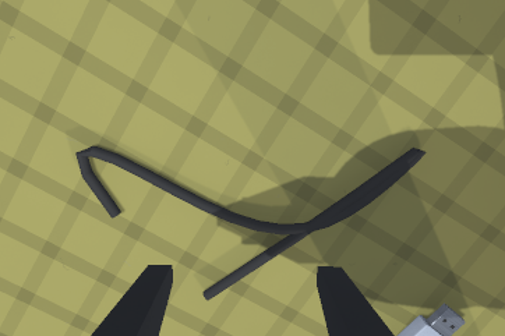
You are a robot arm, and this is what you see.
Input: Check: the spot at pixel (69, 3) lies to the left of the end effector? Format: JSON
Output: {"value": true}
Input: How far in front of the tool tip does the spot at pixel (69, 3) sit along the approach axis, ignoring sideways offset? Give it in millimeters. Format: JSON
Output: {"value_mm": 47}
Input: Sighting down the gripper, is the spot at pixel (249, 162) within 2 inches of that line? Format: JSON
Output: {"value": true}
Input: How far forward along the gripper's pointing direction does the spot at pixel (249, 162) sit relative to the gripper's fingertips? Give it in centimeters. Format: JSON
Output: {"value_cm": 4.8}
